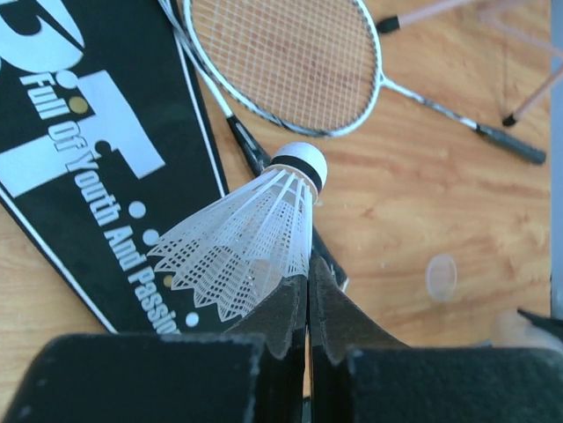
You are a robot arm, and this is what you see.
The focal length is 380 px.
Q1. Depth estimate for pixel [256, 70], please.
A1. around 15.2 in

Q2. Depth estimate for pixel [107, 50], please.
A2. around 12.0 in

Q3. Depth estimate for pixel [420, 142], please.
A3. around 20.3 in

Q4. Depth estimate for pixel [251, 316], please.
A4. around 3.4 in

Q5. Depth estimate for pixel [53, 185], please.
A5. around 11.0 in

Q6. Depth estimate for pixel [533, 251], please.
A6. around 26.8 in

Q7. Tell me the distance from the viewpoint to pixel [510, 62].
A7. around 25.5 in

